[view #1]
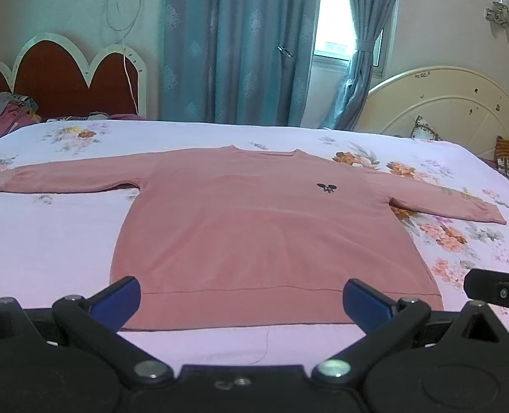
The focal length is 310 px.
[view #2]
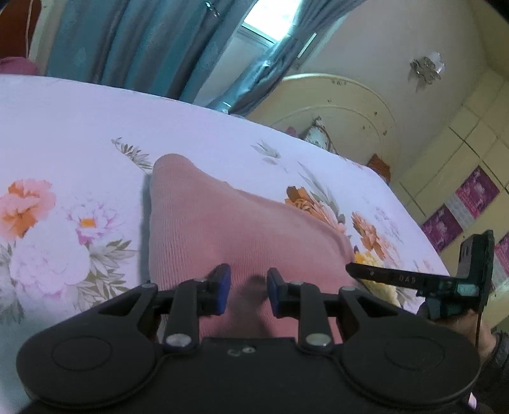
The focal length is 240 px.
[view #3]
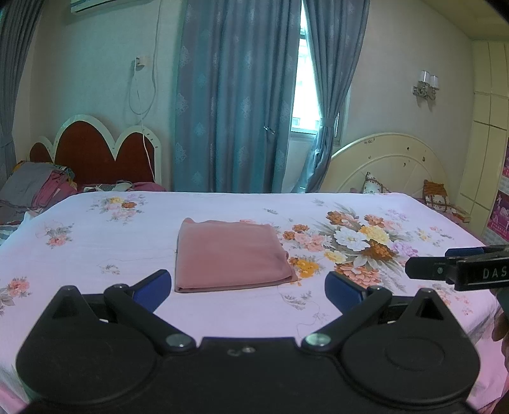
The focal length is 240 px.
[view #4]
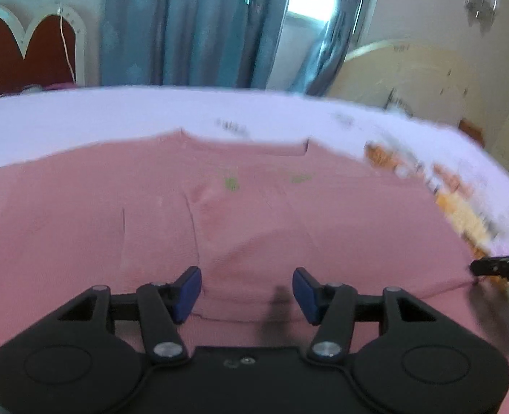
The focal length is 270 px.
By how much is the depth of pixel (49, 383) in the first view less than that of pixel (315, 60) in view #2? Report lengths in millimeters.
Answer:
1119 mm
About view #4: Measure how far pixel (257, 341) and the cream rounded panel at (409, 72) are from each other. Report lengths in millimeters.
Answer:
approximately 1743 mm
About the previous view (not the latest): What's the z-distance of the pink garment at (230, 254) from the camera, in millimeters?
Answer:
approximately 539 mm
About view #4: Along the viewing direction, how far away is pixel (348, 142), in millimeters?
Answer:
approximately 413 mm
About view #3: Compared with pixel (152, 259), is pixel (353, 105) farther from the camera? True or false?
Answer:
true
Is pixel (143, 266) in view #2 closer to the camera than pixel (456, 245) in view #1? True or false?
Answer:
true
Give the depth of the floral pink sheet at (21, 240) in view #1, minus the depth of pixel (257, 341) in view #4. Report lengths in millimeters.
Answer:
244 mm
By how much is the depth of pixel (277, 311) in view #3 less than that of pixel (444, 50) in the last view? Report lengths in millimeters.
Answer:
792 mm
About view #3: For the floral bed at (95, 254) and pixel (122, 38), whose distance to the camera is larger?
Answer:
pixel (122, 38)
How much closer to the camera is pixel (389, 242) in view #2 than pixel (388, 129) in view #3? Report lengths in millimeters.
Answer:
1302 mm
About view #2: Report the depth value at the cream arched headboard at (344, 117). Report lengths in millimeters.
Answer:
approximately 1457 mm
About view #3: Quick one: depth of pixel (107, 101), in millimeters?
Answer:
approximately 1456 mm
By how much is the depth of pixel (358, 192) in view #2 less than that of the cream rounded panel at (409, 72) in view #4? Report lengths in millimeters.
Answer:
763 mm
